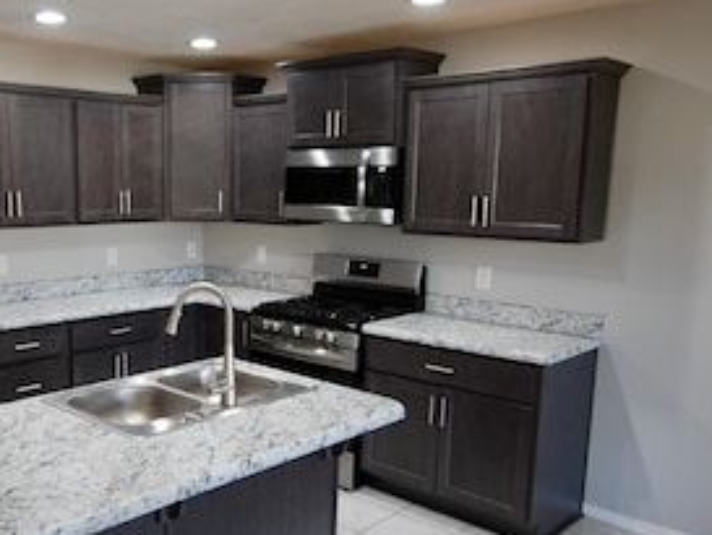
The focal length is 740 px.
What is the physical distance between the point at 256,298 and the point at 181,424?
2572mm

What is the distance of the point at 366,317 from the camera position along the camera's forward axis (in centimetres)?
411

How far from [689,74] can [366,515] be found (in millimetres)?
2482

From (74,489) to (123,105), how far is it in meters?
3.18

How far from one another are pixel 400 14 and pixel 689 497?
2599 mm

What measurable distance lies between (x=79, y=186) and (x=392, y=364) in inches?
81.8

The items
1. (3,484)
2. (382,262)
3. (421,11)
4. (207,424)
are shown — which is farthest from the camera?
(382,262)

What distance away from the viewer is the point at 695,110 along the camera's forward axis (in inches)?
142

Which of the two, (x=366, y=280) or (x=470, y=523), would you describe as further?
(x=366, y=280)

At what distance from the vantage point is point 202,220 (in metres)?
4.74

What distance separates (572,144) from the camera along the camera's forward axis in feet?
11.7

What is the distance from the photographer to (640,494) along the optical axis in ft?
12.7

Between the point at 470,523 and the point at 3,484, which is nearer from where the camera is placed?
the point at 3,484

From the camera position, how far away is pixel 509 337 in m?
3.79

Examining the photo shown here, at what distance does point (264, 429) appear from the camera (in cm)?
221

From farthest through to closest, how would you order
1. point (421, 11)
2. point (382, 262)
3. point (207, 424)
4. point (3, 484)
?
point (382, 262) → point (421, 11) → point (207, 424) → point (3, 484)

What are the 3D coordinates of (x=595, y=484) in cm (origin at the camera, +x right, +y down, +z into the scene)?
(113, 107, 397)

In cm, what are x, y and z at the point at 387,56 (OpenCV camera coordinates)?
(12, -109, 398)

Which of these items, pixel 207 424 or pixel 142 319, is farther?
pixel 142 319

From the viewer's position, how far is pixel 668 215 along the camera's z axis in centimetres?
369

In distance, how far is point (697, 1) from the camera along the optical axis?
3.55 m

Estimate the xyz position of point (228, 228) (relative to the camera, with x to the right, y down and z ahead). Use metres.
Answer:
(-0.94, -0.28, 5.25)

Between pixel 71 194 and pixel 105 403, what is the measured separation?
2.09 meters
